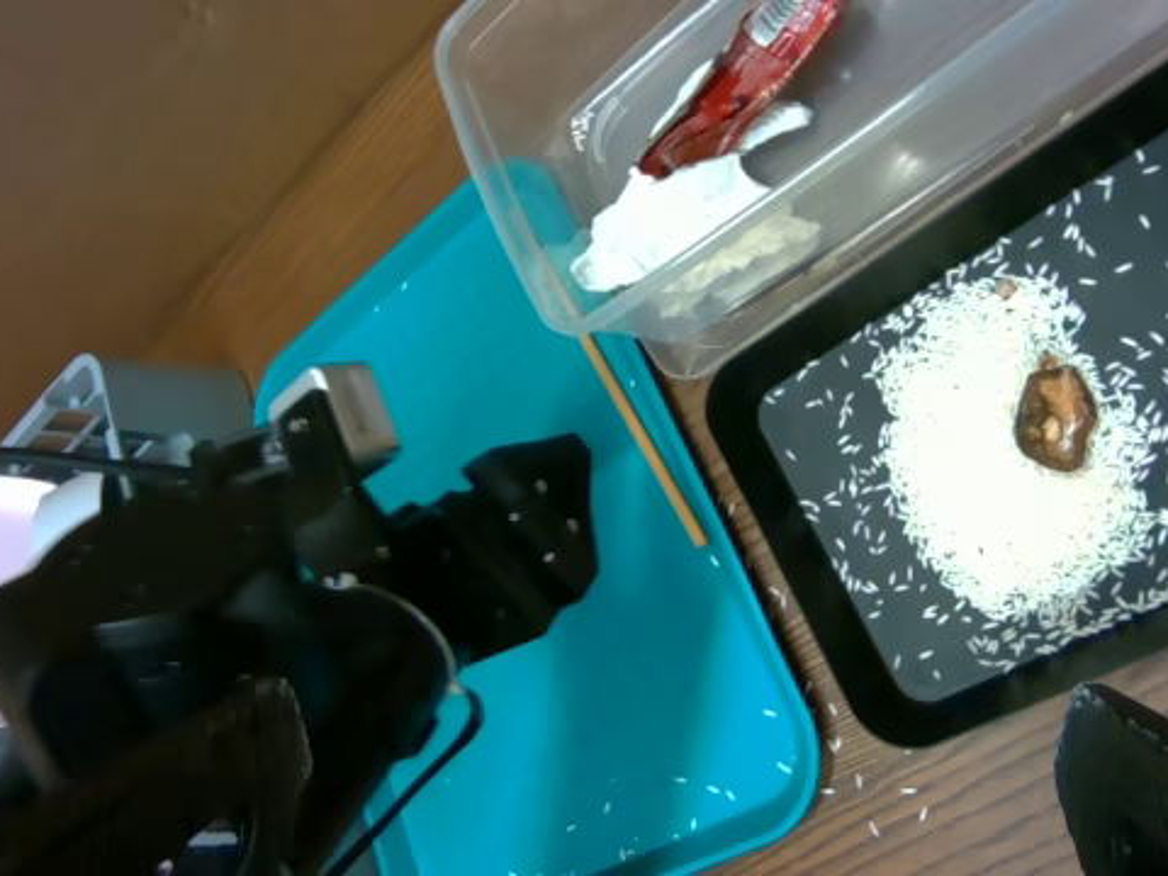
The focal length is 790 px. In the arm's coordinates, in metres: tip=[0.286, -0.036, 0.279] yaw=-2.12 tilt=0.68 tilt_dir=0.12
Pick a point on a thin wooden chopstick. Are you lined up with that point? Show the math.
Thin wooden chopstick: at (692, 526)
Where the gripper would land if lowered straight down: (971, 568)
Gap right in the image ≈ -0.136 m
Gap up in the image ≈ 0.017 m
Image right, in the arm's axes = (cos(yaw), sin(yaw)) = (cos(-2.12), sin(-2.12)) = (-0.522, -0.853)
Image up, in the arm's axes = (-sin(yaw), cos(yaw)) = (0.853, -0.522)
Move = gap right * image right + gap up * image up = -0.136 * (-0.522, -0.853) + 0.017 * (0.853, -0.522) = (0.085, 0.107) m
Target = tip + move = (0.286, -0.036) + (0.085, 0.107) = (0.371, 0.071) m
Distance to move = sqrt(0.085^2 + 0.107^2) = 0.137 m
Lined up (within 0.02 m)? 0.137 >= 0.02, so no
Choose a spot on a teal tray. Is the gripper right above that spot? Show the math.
Teal tray: at (638, 770)
Where the gripper would land if lowered straight down: (971, 568)
Gap right in the image ≈ -0.169 m
Gap up in the image ≈ -0.111 m
Image right, in the arm's axes = (cos(yaw), sin(yaw)) = (cos(-2.12), sin(-2.12)) = (-0.522, -0.853)
Image up, in the arm's axes = (-sin(yaw), cos(yaw)) = (0.853, -0.522)
Move = gap right * image right + gap up * image up = -0.169 * (-0.522, -0.853) + (-0.111) * (0.853, -0.522) = (-0.006, 0.202) m
Target = tip + move = (0.286, -0.036) + (-0.006, 0.202) = (0.280, 0.166) m
Distance to move = sqrt((-0.006)^2 + 0.202^2) = 0.202 m
Lined up (within 0.02 m)? 0.202 >= 0.02, so no
